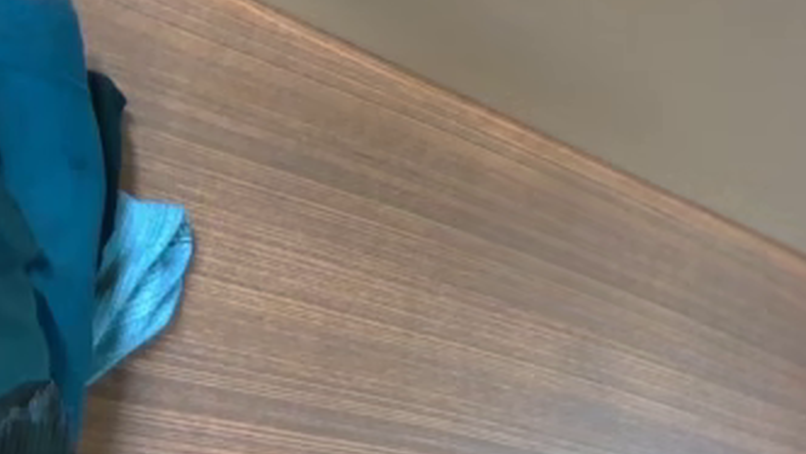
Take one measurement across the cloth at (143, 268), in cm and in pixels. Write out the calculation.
True size ≈ 7.4 cm
Endpoints: (118, 362), (161, 205)
Apparent size = √((161 − 118)² + (362 − 205)²) = 163 px
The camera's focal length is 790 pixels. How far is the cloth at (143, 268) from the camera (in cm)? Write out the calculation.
Depth = focal length × true size ÷ apparent size = 790 × 7.4 ÷ 163 = 35.9 cm
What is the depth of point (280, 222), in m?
0.445
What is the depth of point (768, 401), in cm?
58.5
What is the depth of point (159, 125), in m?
0.432
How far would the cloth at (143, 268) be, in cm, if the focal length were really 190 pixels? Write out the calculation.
Depth = focal length × true size ÷ apparent size = 190 × 7.4 ÷ 163 = 8.6 cm
